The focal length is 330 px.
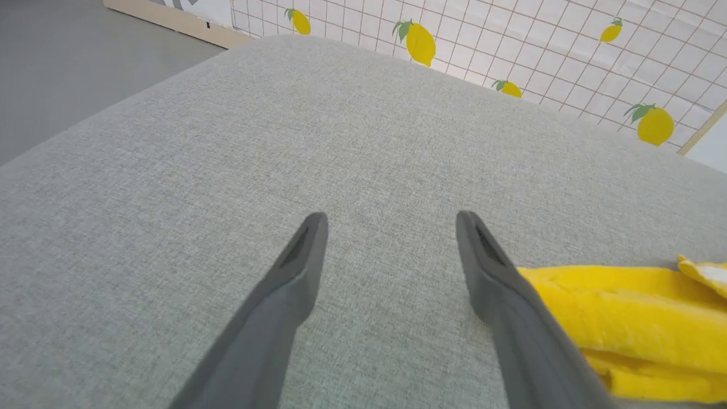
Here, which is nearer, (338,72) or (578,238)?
(578,238)

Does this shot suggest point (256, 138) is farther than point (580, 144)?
No

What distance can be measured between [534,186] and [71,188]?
289 mm

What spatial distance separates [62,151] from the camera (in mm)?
209

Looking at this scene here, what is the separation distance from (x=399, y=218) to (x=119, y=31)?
4.303 ft

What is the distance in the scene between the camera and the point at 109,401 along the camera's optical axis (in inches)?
4.79

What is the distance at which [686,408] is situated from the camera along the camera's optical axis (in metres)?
0.135

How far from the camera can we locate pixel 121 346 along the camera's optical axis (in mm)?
134

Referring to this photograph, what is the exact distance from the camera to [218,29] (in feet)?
3.343

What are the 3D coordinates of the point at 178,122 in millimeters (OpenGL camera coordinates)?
(-132, 59, -239)

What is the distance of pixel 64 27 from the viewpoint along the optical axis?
3.392ft

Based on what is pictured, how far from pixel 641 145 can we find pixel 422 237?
28.0cm

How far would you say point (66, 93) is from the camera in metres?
0.828

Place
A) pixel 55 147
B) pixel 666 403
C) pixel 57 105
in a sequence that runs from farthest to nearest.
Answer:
pixel 57 105, pixel 55 147, pixel 666 403

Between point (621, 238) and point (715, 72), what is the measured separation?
2.470ft

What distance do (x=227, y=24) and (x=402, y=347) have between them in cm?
112.7

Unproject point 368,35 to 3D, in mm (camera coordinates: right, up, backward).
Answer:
(13, 442, -857)

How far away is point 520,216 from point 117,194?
23.7 centimetres

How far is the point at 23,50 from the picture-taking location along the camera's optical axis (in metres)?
0.926

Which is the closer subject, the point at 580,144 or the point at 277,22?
the point at 580,144

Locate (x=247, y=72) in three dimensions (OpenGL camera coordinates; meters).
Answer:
(-0.105, 0.119, -0.300)

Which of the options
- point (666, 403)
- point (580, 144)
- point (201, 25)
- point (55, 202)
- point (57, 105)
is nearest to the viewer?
point (666, 403)

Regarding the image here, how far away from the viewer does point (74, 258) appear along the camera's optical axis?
159 mm
